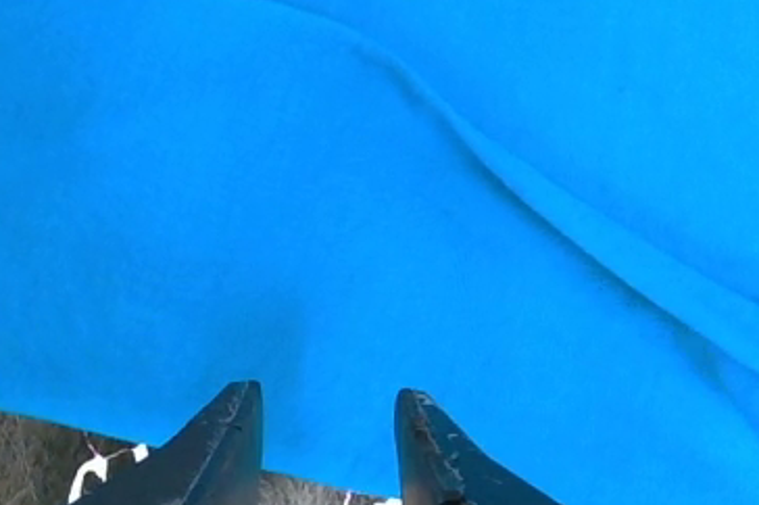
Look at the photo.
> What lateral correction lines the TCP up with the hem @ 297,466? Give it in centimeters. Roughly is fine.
Left by 1 centimeter
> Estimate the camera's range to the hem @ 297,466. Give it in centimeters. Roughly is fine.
21 centimeters
